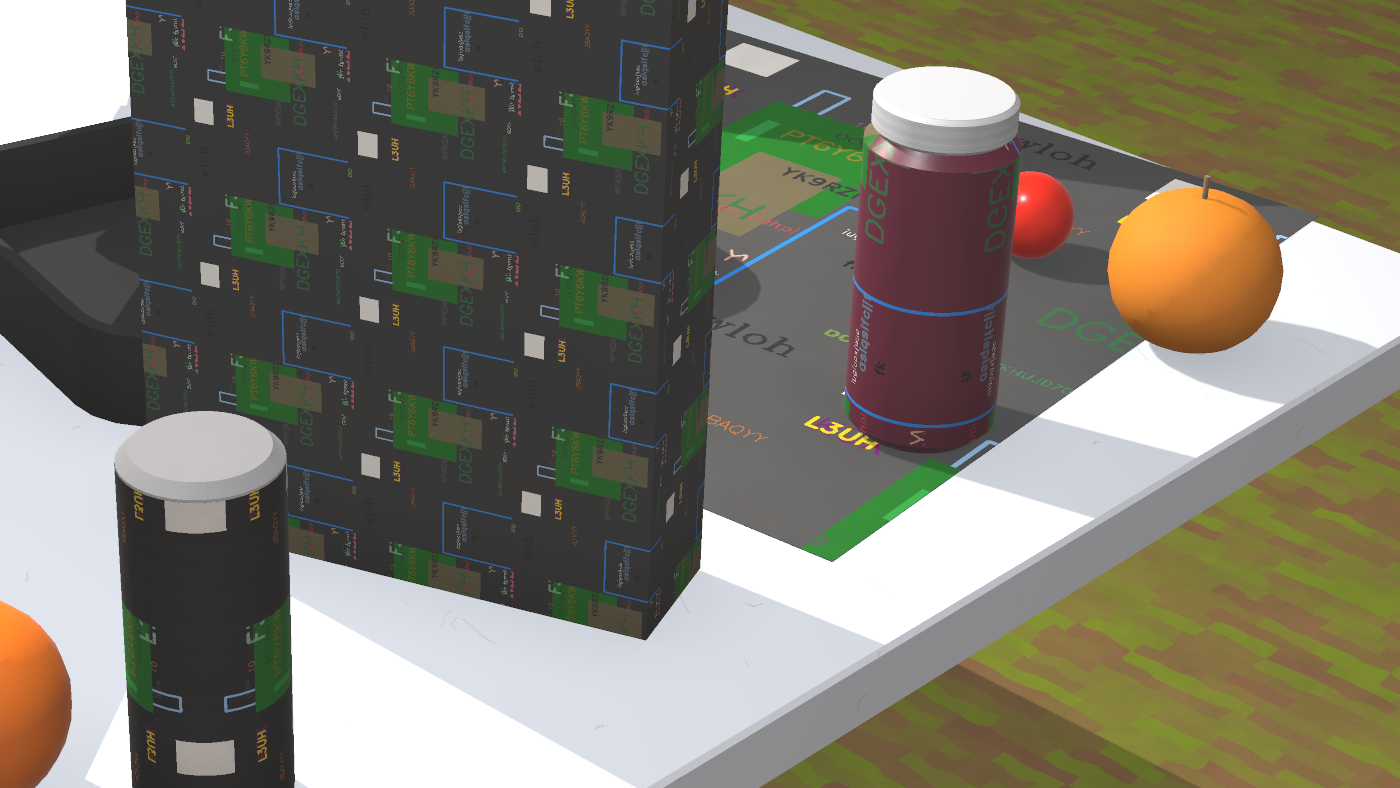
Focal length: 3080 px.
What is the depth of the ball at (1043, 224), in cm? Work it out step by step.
Actual size ≈ 3.7 cm
Opposite edges: (1040, 257), (1049, 175)
Size in the image = √((1049 - 1040)² + (257 - 175)²) = 82 px
Distance from the camera = focal length × actual size / size in the image = 3080 × 3.7 / 82 = 139.0 cm
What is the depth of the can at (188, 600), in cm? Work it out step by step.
Actual size ≈ 5.2 cm
Opposite edges: (122, 602), (289, 598)
Size in the image = √((289 - 122)² + (602 - 598)²) = 167 px
Distance from the camera = focal length × actual size / size in the image = 3080 × 5.2 / 167 = 95.9 cm
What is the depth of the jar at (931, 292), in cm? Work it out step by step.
Actual size ≈ 15.4 cm
Opposite edges: (919, 452), (948, 67)
Size in the image = √((948 - 919)² + (452 - 67)²) = 386 px
Distance from the camera = focal length × actual size / size in the image = 3080 × 15.4 / 386 = 122.9 cm
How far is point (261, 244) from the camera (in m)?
1.099
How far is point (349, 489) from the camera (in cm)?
113.3
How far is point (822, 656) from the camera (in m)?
1.111
